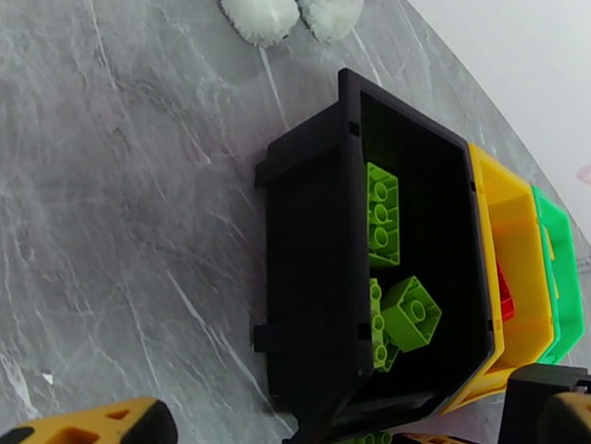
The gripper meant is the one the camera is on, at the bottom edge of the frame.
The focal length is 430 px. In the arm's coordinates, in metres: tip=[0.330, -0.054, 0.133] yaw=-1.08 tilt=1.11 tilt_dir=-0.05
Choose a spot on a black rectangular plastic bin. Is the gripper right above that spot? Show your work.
Black rectangular plastic bin: pixel (313, 338)
Where the gripper would land: (163, 391)
Error right in the image ≈ 0.047 m
Error up in the image ≈ 0.030 m
Image right, in the arm's axes = (cos(yaw), sin(yaw)) = (cos(-1.08), sin(-1.08)) = (0.471, -0.882)
Image up, in the arm's axes = (-sin(yaw), cos(yaw)) = (0.882, 0.471)
Move = error right × image right + error up × image up = 0.047 × (0.471, -0.882) + 0.030 × (0.882, 0.471) = (0.049, -0.027) m
New position = tip + move = (0.330, -0.054) + (0.049, -0.027) = (0.379, -0.081) m
Distance to move = √(0.049² + (-0.027)²) = 0.056 m
Lined up (within 0.02 m)? 0.056 ≥ 0.02, so no
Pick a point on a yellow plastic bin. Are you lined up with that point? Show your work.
Yellow plastic bin: pixel (509, 227)
Where the gripper would land: (163, 391)
Error right in the image ≈ 0.268 m
Error up in the image ≈ 0.143 m
Image right, in the arm's axes = (cos(yaw), sin(yaw)) = (cos(-1.08), sin(-1.08)) = (0.471, -0.882)
Image up, in the arm's axes = (-sin(yaw), cos(yaw)) = (0.882, 0.471)
Move = error right × image right + error up × image up = 0.268 × (0.471, -0.882) + 0.143 × (0.882, 0.471) = (0.252, -0.169) m
New position = tip + move = (0.330, -0.054) + (0.252, -0.169) = (0.582, -0.223) m
Distance to move = √(0.252² + (-0.169)²) = 0.303 m
Lined up (within 0.02 m)? 0.303 ≥ 0.02, so no
